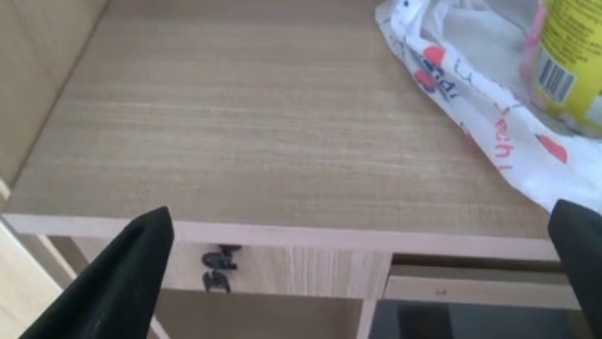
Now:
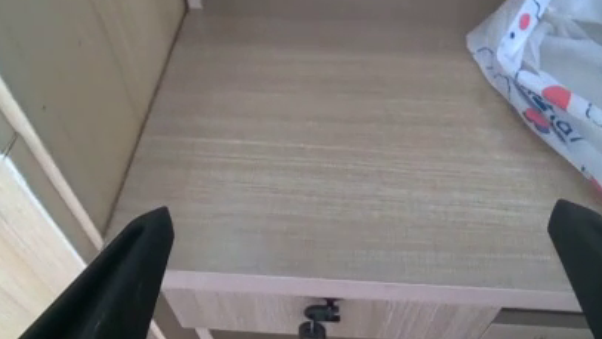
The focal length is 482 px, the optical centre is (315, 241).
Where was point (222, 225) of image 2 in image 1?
[123, 178]
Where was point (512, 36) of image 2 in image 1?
[406, 4]
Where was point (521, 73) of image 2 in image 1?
[411, 37]
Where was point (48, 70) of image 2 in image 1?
out of view
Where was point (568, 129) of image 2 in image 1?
[449, 87]
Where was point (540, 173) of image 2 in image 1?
[428, 131]
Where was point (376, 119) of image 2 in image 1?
[280, 84]
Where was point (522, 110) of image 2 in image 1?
[414, 72]
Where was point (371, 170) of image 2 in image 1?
[269, 129]
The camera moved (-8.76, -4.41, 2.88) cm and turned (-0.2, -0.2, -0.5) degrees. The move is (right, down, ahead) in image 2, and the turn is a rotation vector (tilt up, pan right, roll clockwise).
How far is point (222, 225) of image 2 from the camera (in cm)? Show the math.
In image 1: (123, 178)
Lens distortion: small
Without the rotation = (123, 178) rotated by (0.2, 0.2, 0.5) degrees = (125, 175)
Disparity in x = 125 - 222 = -97 px
Pixels from centre = 125 - 315 = -190 px
Depth = (focal length * move right - pixels from centre * move ahead) / disparity = (482 * (-8.76) - (-190) * 2.88) / (-97) = (-4222.32 - (-547.2)) / (-97) = -3675.12 / (-97) = 37.9 cm
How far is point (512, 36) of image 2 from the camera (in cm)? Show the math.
In image 1: (406, 4)
Lens distortion: small
Without the rotation = (406, 4) rotated by (0.2, 0.2, 0.5) degrees = (410, 3)
Disparity in x = 410 - 512 = -102 px
Pixels from centre = 410 - 315 = 95 px
Depth = (focal length * move right - pixels from centre * move ahead) / disparity = (482 * (-8.76) - 95 * 2.88) / (-102) = (-4222.32 - 273.6) / (-102) = -4495.92 / (-102) = 44.1 cm
